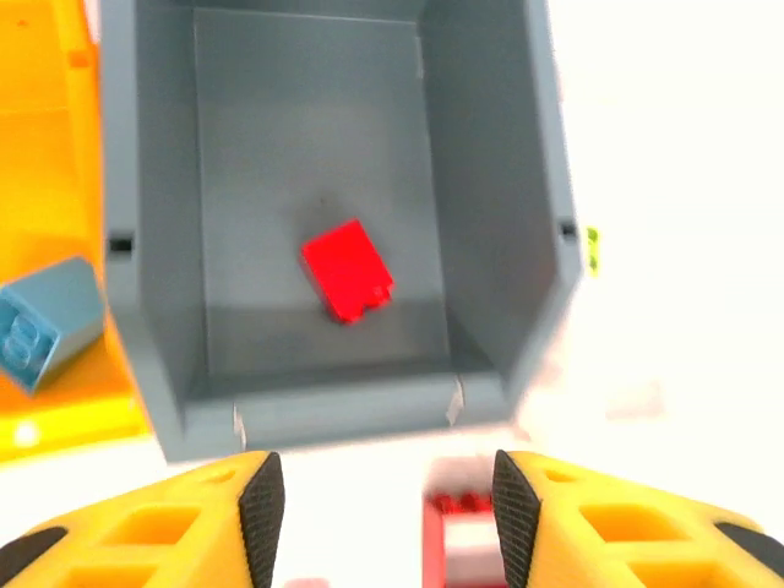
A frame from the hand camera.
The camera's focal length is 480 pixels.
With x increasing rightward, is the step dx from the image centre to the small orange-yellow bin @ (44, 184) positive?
no
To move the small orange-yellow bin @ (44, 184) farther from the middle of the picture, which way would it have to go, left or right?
left
